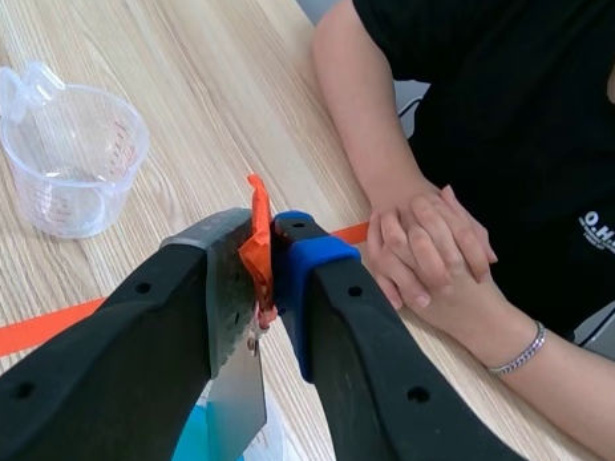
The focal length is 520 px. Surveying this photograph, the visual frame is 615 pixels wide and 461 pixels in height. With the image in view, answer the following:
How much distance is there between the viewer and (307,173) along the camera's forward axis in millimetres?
555

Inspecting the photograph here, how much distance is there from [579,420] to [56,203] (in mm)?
488

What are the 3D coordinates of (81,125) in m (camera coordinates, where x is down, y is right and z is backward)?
(-0.081, -0.174, -0.400)

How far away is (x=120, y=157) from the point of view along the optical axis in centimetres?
41.0

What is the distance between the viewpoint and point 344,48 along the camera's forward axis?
609 millimetres

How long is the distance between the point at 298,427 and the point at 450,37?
446 millimetres

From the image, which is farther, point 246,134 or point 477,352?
point 246,134

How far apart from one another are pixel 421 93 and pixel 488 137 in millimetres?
320

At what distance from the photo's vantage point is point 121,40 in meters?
0.545

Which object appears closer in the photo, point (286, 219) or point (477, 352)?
point (286, 219)

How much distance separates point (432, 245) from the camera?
453 mm

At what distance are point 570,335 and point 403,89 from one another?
18.48 inches

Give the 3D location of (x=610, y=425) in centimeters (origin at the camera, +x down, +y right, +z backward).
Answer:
(18.2, 28.2, -47.9)

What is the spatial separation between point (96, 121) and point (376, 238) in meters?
0.263

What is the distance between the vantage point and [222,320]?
11.4cm

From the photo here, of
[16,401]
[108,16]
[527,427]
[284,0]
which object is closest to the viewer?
[16,401]

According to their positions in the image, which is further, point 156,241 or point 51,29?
point 51,29

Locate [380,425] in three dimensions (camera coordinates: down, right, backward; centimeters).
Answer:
(2.3, 0.9, -6.3)

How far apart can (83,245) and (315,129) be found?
0.971ft

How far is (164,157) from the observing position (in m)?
0.486

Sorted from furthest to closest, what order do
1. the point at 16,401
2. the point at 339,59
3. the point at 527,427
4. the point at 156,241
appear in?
the point at 339,59 > the point at 527,427 > the point at 156,241 > the point at 16,401

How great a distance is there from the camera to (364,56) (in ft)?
1.979

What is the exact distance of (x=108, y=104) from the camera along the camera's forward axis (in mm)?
385
